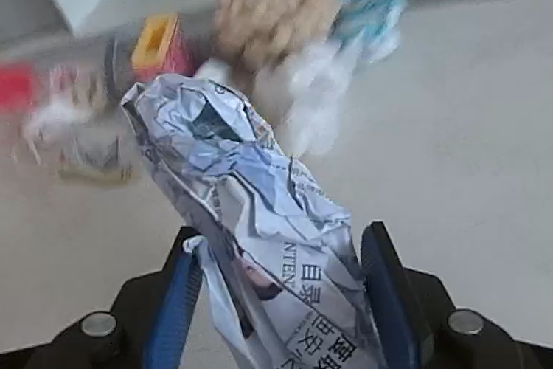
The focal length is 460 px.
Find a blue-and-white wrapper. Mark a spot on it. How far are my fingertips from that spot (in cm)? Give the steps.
Where the fingertips would meet: at (286, 252), depth ~ 12.9 cm
Blue-and-white wrapper: at (290, 309), depth ~ 9.6 cm
Forward = object depth - fingertip depth = 9.6 - 12.9 = -3.3 cm
Right of the fingertips ~ 0.1 cm
Down from the fingertips ~ 0.4 cm
Total distance = sqrt(forward**2 + right**2 + down**2) = sqrt((-3.3)**2 + 0.1**2 + 0.4**2) = 3.3 cm
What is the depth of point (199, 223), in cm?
11.1
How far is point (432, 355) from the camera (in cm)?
7.0
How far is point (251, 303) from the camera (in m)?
0.098
